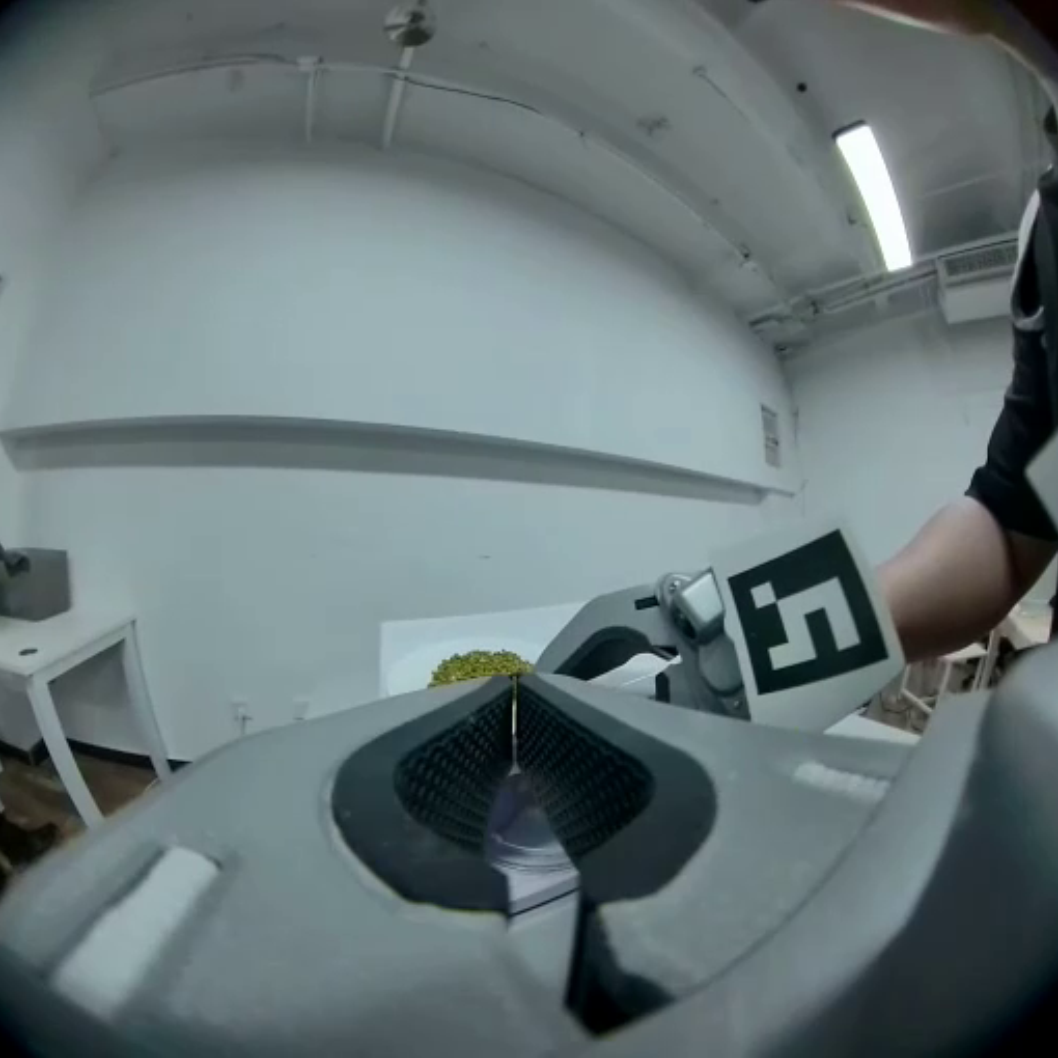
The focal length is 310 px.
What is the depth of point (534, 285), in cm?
130.3
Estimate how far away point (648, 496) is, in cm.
178.5
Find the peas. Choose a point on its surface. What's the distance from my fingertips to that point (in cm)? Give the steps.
Where the fingertips would meet: at (543, 665), depth ≈ 11.0 cm
Peas: at (478, 666), depth ≈ 25.5 cm
Ahead = object depth - fingertip depth = 25.5 - 11.0 = 14.5 cm
Right of the fingertips ≈ -4.6 cm
Down from the fingertips ≈ 7.2 cm
Distance = √(ahead² + right² + down²) = √(14.5² + (-4.6)² + 7.2²) = 16.8 cm
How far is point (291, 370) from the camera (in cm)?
89.1
